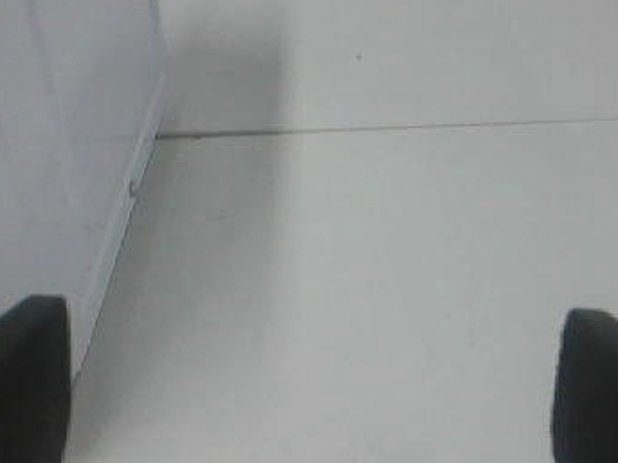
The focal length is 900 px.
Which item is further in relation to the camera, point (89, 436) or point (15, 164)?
point (89, 436)

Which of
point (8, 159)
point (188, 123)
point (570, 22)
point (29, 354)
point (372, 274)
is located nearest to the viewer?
point (29, 354)

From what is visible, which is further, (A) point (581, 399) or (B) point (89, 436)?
(B) point (89, 436)

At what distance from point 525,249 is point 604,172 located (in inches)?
3.42

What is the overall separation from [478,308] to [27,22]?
22.3 cm

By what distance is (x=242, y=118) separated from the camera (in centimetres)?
54.8

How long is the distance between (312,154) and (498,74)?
0.153 metres

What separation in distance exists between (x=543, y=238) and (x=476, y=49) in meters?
0.215

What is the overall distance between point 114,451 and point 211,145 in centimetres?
22.2

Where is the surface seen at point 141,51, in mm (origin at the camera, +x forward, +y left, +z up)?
(481, 91, 97)

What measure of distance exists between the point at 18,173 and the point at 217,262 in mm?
150

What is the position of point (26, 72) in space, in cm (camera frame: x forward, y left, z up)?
(30.4, 9.6, 5.4)

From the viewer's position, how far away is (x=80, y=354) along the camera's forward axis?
0.371 metres

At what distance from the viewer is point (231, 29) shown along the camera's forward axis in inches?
25.83

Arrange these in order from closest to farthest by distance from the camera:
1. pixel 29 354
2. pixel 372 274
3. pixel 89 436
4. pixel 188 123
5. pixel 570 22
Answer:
pixel 29 354 < pixel 89 436 < pixel 372 274 < pixel 188 123 < pixel 570 22

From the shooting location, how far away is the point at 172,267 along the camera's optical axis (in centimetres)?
43.4

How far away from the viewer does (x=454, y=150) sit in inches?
20.09

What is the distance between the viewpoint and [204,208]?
0.473 meters

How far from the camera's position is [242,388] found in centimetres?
37.0

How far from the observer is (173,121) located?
547 millimetres

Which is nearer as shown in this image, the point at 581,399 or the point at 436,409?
the point at 581,399

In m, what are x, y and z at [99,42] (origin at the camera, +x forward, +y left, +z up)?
(0.396, 0.093, 0.084)

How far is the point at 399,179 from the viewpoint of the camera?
1.604 feet
